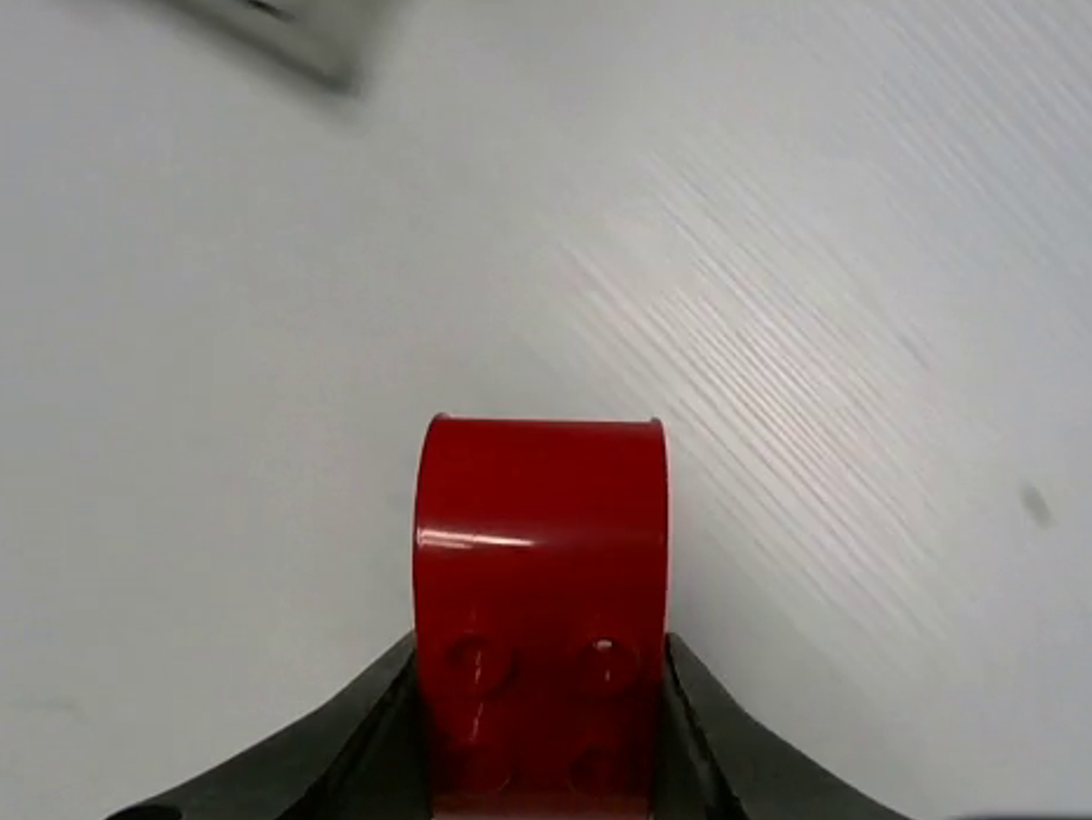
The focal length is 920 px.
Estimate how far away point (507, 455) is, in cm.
12.0
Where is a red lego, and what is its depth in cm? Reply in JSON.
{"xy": [542, 516], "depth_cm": 11.6}
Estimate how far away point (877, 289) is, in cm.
26.6
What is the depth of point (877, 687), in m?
0.272
